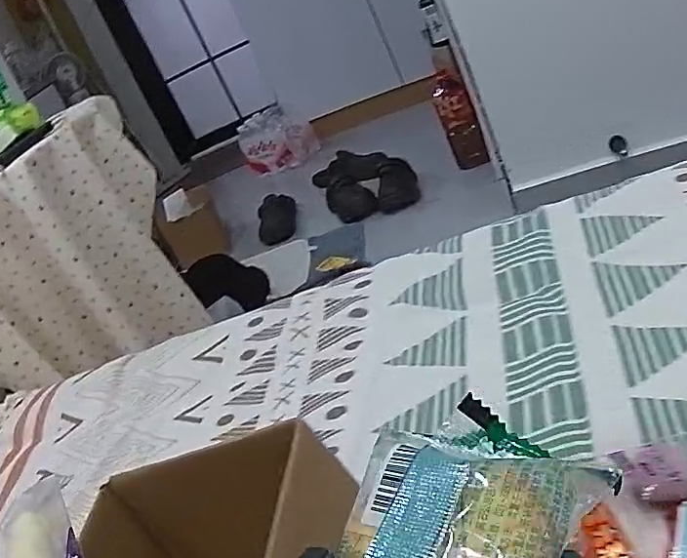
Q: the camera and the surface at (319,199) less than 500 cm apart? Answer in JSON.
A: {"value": true}
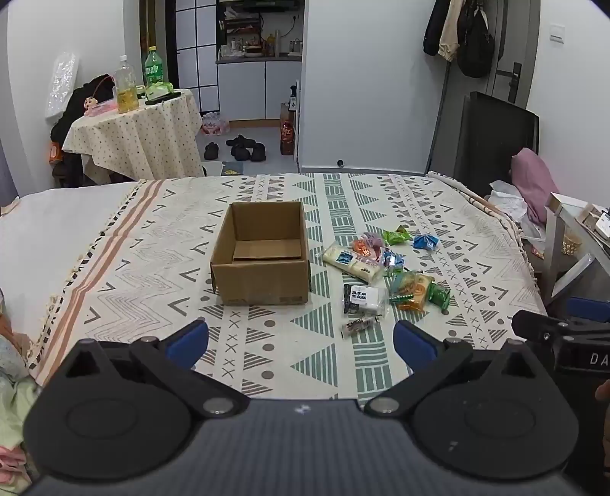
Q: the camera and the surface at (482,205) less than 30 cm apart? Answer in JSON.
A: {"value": false}
